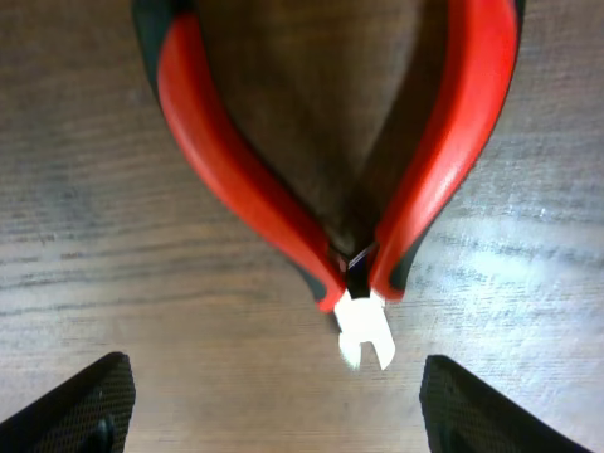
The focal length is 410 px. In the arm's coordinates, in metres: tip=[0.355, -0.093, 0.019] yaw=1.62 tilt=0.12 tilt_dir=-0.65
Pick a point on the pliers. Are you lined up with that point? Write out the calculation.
Pliers: at (352, 283)
Where the gripper would land: (283, 296)
Offset right in the picture ≈ 0.018 m
Offset up in the picture ≈ 0.014 m
Picture right, in the arm's axes = (cos(yaw), sin(yaw)) = (cos(1.62), sin(1.62)) = (-0.049, 0.999)
Picture up, in the arm's axes = (-sin(yaw), cos(yaw)) = (-0.999, -0.049)
Move = offset right × picture right + offset up × picture up = 0.018 × (-0.049, 0.999) + 0.014 × (-0.999, -0.049) = (-0.015, 0.017) m
Goal = tip + move = (0.355, -0.093) + (-0.015, 0.017) = (0.340, -0.076) m
Length of the move = √((-0.015)² + 0.017²) = 0.023 m
Lined up (within 0.02 m)? 0.023 ≥ 0.02, so no
